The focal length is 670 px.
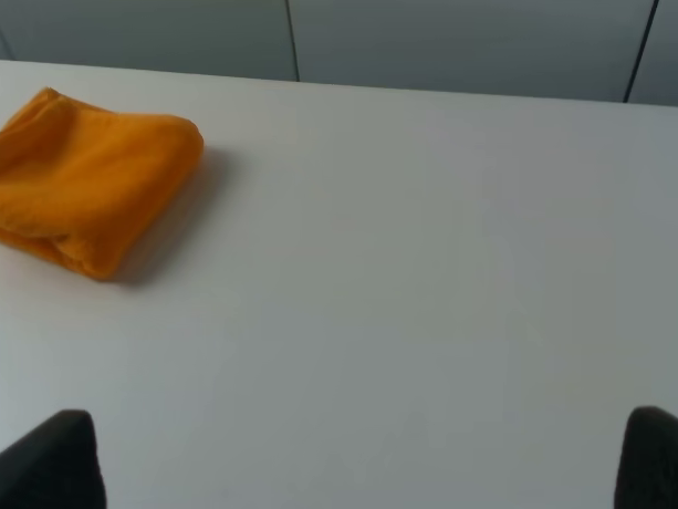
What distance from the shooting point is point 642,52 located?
67.8 centimetres

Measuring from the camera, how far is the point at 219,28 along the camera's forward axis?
31.37 inches

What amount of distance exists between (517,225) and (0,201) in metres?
0.415

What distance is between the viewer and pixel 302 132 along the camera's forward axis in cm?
64.5

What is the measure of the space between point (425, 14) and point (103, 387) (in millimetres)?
490

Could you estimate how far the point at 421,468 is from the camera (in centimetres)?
42.9

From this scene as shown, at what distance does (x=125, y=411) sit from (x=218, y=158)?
256mm

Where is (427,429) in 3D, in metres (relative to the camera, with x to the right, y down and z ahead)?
(0.058, 0.115, 0.444)

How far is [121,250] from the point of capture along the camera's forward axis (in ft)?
1.804

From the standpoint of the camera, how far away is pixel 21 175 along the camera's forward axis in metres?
0.587

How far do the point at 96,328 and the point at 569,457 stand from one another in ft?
1.129

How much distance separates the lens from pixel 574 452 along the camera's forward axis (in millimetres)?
429

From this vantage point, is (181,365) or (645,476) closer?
(645,476)

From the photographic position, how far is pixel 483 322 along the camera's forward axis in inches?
19.45

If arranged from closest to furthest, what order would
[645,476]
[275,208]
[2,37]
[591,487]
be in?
[645,476] → [591,487] → [275,208] → [2,37]

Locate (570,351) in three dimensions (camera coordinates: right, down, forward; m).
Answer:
(0.162, 0.068, 0.476)

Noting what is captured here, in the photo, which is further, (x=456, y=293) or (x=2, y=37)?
(x=2, y=37)

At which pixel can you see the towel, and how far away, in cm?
[80, 178], 57.2 cm
